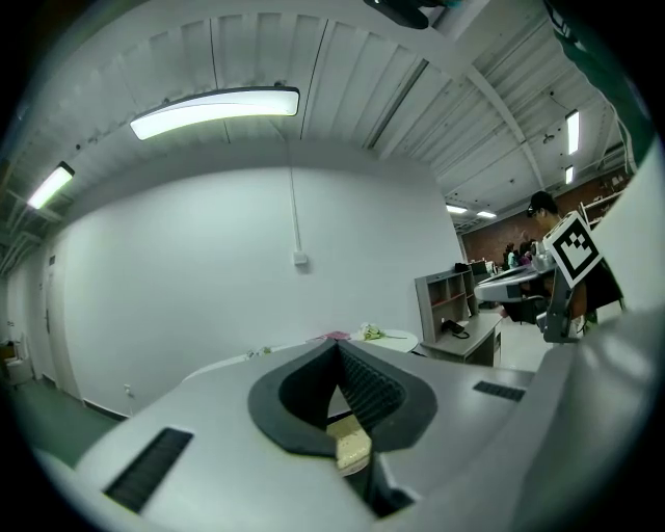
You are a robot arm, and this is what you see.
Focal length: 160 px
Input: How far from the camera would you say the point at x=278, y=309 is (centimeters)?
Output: 97cm
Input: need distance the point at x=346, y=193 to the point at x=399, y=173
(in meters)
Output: 0.82m
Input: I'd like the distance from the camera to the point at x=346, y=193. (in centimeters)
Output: 129cm
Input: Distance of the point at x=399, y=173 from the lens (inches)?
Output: 61in
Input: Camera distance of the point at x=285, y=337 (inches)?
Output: 37in
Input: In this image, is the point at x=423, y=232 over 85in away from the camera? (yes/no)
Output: no
